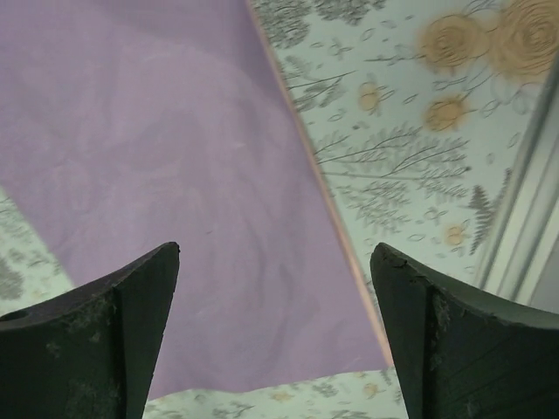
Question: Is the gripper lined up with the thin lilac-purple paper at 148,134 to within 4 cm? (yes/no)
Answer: no

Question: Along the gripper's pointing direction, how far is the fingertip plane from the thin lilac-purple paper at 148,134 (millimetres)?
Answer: 127 mm forward.

